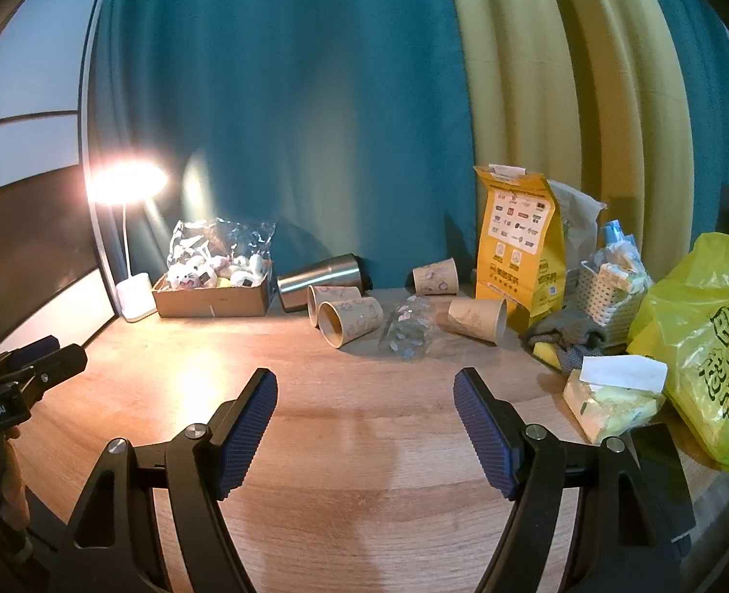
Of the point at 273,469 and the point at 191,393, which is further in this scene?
the point at 191,393

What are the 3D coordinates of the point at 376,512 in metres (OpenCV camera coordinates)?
(0.010, 0.193, 0.215)

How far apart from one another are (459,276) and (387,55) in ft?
1.571

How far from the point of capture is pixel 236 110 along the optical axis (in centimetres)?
45.2

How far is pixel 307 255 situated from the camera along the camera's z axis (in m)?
0.627

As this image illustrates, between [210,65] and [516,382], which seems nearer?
[516,382]

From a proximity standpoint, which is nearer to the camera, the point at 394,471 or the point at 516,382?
the point at 394,471

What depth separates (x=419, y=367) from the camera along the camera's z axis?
0.398 metres

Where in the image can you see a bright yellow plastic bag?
(704,343)

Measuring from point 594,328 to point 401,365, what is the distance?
0.880 feet

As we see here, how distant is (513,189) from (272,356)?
17.43 inches

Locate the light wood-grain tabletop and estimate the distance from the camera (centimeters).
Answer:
[370, 459], 27.2 centimeters

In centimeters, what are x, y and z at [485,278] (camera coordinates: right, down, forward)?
(21.6, -3.2, 50.3)

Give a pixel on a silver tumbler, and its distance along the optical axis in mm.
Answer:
[321,278], 535 mm

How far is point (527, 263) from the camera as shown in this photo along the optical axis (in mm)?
391

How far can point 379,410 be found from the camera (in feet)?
1.093

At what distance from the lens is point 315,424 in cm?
31.6

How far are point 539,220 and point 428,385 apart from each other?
0.916 ft

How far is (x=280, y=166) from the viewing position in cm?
52.3

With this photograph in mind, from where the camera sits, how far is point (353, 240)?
1.970 feet
